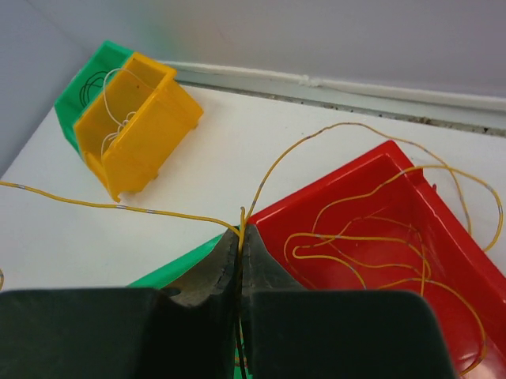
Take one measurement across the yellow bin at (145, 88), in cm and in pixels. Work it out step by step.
Real size ≈ 13.2 cm
Edge pixels: (97, 97), (168, 154)
Apparent size = √((168 − 97)² + (154 − 97)²) = 91 px
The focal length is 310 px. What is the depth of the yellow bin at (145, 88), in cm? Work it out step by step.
Depth = focal length × real size / apparent size = 310 × 13.2 / 91 = 45.0 cm
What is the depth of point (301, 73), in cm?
39.6
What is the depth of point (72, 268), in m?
0.43
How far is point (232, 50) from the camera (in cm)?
42.9
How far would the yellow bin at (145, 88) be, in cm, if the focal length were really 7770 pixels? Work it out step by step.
Depth = focal length × real size / apparent size = 7770 × 13.2 / 91 = 1127.1 cm
